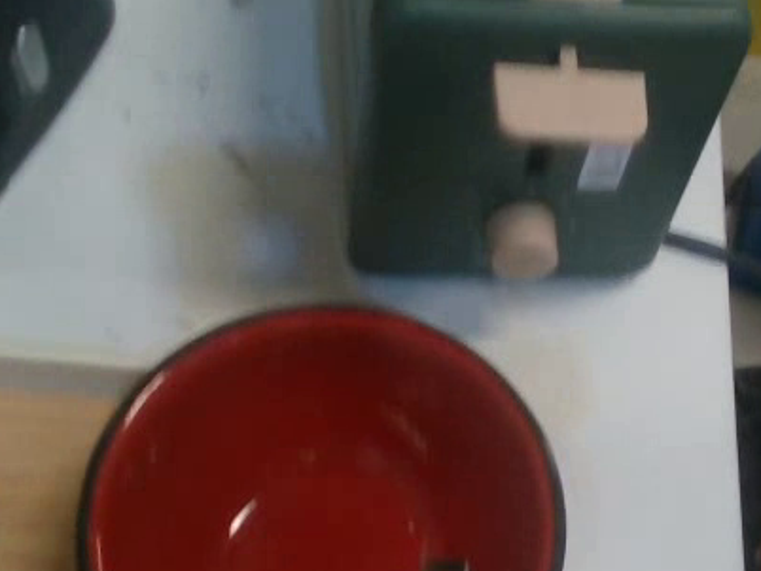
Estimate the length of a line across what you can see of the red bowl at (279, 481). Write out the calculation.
Actual span ≈ 15.8 cm
Edges: (78, 540), (557, 478)
Span in pixels = √((557 - 78)² + (540 - 478)²) = 483 px
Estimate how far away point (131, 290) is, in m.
0.472
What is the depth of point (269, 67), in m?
0.538
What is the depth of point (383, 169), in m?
0.421
